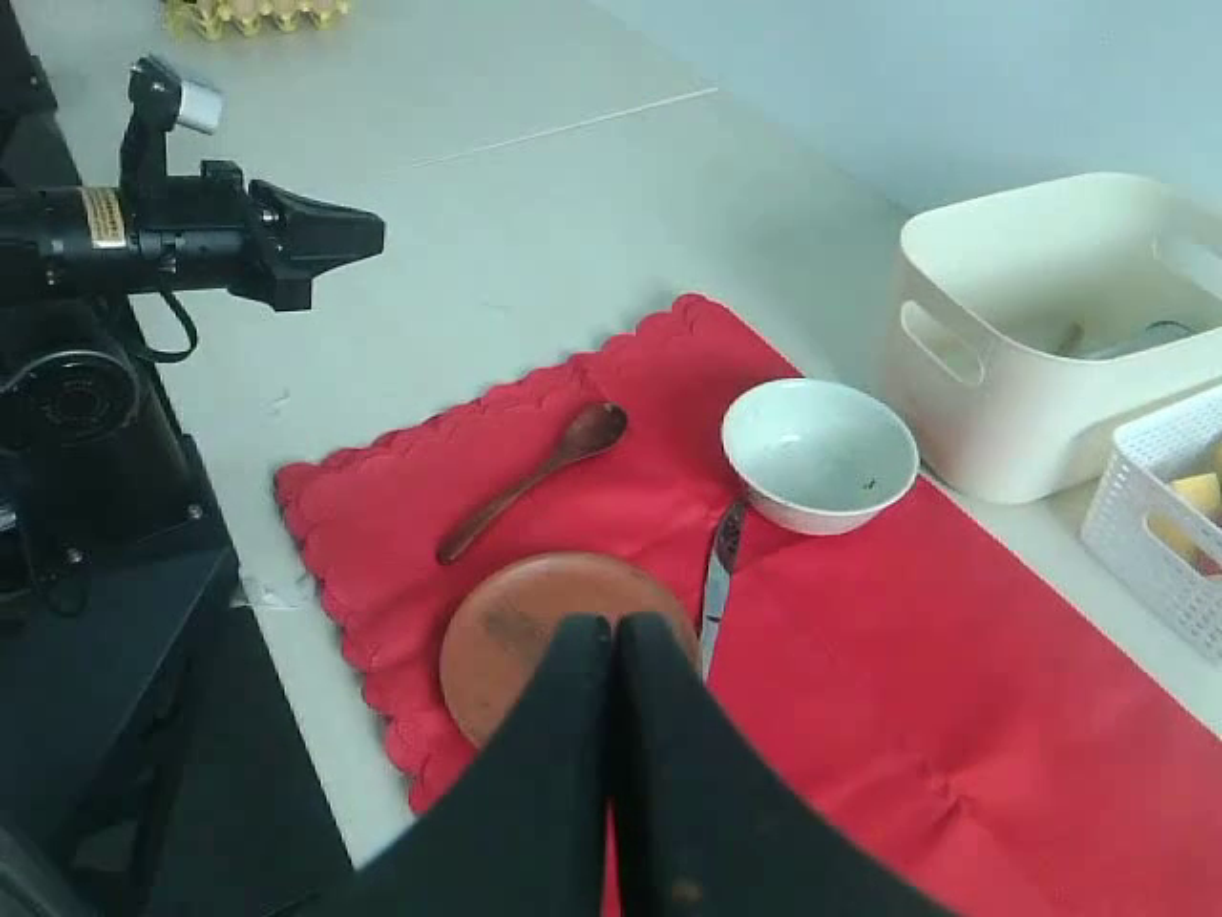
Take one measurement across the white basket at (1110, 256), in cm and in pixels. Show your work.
Real size ≈ 23.4 cm
Opposite edges: (1053, 182), (1053, 491)
Apparent size = 491 − 182 = 309 px
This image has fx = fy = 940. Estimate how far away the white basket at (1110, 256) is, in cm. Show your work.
Distance from the camera = focal length × real size / apparent size = 940 × 23.4 / 309 = 71.2 cm
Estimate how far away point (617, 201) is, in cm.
96.4
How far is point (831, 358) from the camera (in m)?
0.786
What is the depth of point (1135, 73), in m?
0.715
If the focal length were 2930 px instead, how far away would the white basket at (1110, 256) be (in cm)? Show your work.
Distance from the camera = focal length × real size / apparent size = 2930 × 23.4 / 309 = 221.9 cm
